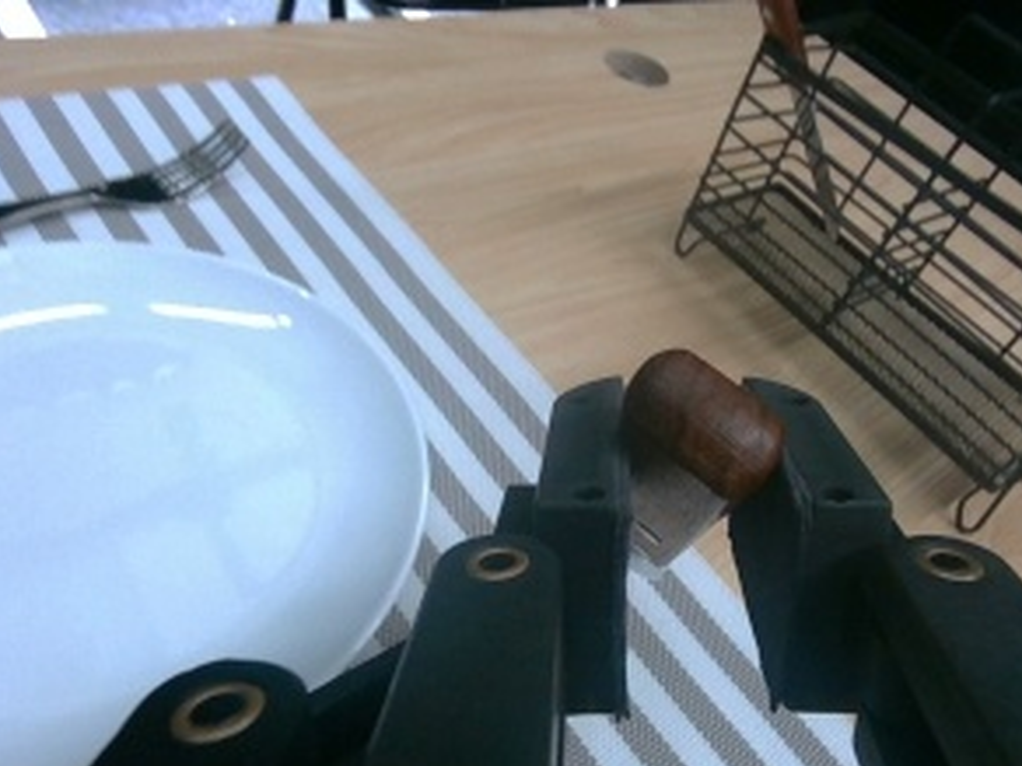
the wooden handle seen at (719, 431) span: 0.8 inches
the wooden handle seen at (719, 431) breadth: 0.4 inches
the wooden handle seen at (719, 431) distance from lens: 3.4 inches
